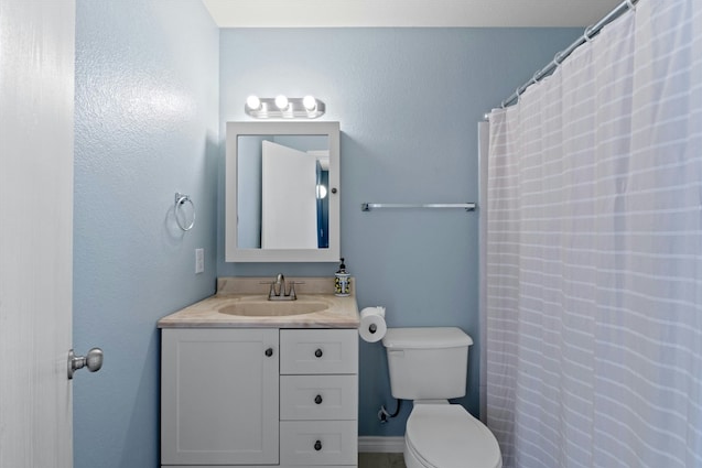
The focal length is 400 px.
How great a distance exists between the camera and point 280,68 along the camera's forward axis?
2.20 meters

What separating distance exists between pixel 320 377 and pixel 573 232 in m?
1.06

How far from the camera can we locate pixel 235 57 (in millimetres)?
2206

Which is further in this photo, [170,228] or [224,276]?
[224,276]

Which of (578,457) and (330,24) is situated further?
(330,24)

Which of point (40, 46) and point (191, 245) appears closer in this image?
point (40, 46)

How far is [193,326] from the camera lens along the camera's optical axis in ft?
5.08

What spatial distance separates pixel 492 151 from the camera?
6.73 feet

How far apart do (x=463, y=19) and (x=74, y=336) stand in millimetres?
2240

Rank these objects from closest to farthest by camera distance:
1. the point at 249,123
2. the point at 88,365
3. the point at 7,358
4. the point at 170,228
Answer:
the point at 7,358
the point at 88,365
the point at 170,228
the point at 249,123

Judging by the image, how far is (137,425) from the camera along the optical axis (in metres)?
1.41

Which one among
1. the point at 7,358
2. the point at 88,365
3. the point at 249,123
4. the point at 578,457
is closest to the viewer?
the point at 7,358

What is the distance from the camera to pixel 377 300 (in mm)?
2192

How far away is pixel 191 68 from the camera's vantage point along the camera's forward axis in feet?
5.99

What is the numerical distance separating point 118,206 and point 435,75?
5.67ft

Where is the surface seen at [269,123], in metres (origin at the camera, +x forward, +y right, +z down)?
(2.11, -0.43, -0.59)

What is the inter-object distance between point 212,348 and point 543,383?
1305mm

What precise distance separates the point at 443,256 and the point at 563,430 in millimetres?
1014

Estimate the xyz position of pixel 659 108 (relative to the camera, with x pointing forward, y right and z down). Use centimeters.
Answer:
(97, 75, -31)

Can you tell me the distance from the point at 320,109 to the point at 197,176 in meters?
0.73

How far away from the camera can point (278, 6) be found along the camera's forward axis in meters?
2.00

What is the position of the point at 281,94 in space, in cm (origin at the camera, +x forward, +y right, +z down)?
(220, -39, -78)

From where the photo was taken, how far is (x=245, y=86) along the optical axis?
7.24 feet
